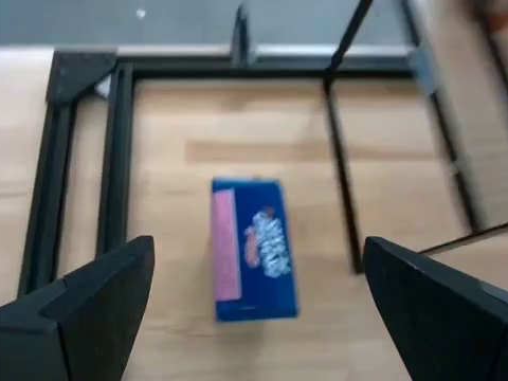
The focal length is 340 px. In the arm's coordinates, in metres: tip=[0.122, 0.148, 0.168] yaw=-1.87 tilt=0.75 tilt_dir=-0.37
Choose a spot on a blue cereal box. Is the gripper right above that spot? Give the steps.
Blue cereal box: at (254, 249)
Where the gripper would land: (244, 281)
Gap right in the image ≈ 0.004 m
Gap up in the image ≈ 0.016 m
Image right, in the arm's axes = (cos(yaw), sin(yaw)) = (cos(-1.87), sin(-1.87)) = (-0.295, -0.956)
Image up, in the arm's axes = (-sin(yaw), cos(yaw)) = (0.956, -0.295)
Move = gap right × image right + gap up × image up = 0.004 × (-0.295, -0.956) + 0.016 × (0.956, -0.295) = (0.014, -0.009) m
Goal = tip + move = (0.122, 0.148) + (0.014, -0.009) = (0.136, 0.139) m
Distance to move = √(0.014² + (-0.009)²) = 0.017 m
Lined up (within 0.02 m)? 0.017 < 0.02, so yes
